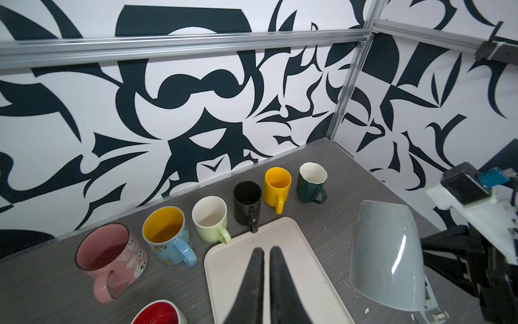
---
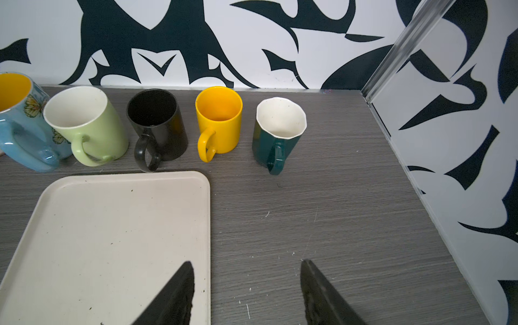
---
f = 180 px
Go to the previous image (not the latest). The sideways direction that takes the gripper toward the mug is right.
